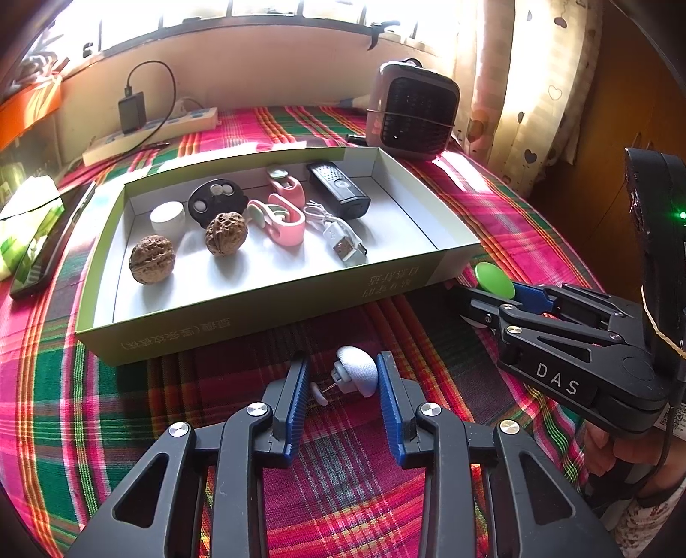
[request] What depth would a depth sensor at the camera report for the spot at [464, 162] in millimetres?
[reply] 383 millimetres from the camera.
[request] Need depth of the spot at [154, 153] from the camera. Answer in millimetres.
[reply] 261 millimetres from the camera.
[request] Please tell me the depth of the spot at [431, 286] as seen from the camera. Answer in millimetres.
[reply] Estimated at 177 millimetres.
[request] Quick one: the spot at [377, 379] nearer the lens than the spot at [339, 159]?
[reply] Yes
[request] Can you measure the spot at [377, 379] to the spot at [339, 159] in millimetres?
[reply] That's roughly 203 millimetres.
[request] What distance is the spot at [328, 172] from the camera at in millimetres?
[reply] The camera is 205 millimetres from the spot at [328, 172].
[request] What's the spatial distance between the spot at [328, 172] and the spot at [154, 153] in millimetres?
[reply] About 275 millimetres.
